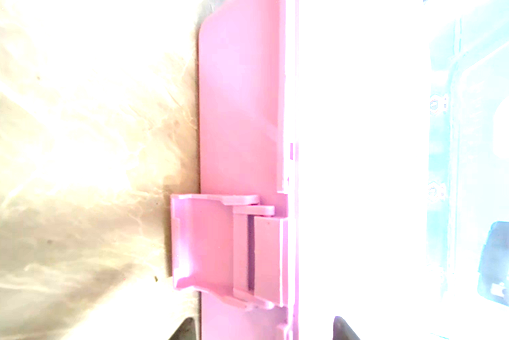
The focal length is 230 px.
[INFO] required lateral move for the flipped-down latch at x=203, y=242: left
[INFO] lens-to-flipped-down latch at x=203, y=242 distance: 12.0 cm
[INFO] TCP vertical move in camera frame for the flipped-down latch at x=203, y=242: up
